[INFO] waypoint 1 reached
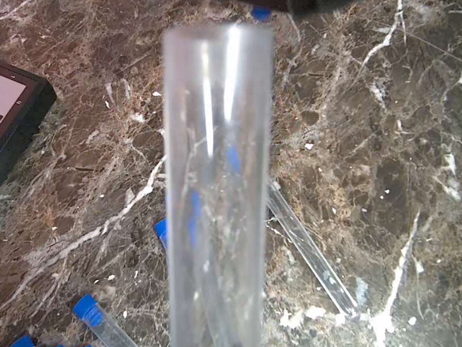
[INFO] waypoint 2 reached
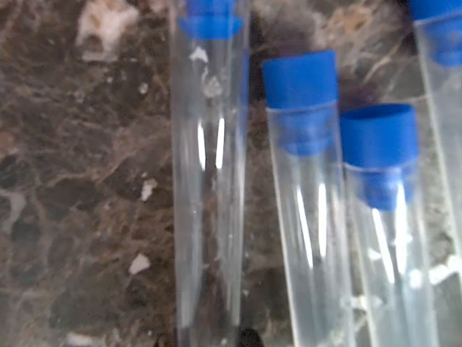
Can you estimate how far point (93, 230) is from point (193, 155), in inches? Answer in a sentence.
I'd say 1.3 in.
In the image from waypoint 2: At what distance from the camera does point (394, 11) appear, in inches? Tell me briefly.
Around 3.4 in.
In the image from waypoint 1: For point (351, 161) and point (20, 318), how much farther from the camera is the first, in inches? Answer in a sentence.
Point (351, 161) is farther by 3.0 in.
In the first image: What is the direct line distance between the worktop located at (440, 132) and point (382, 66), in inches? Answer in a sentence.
I'd say 3.4 in.
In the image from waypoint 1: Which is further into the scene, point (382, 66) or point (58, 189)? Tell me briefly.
point (382, 66)
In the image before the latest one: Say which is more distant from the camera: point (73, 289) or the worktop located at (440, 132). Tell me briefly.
The worktop located at (440, 132), by depth.
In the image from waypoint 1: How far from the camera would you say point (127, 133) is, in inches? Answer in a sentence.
It's roughly 12.7 in from the lens.
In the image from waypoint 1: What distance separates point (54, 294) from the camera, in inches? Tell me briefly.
Estimated at 10.5 in.
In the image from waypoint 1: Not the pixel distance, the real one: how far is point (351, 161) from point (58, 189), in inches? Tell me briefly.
Approximately 10.7 in.
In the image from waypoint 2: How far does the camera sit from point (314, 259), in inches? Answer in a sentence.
The camera is 3.9 in from point (314, 259).
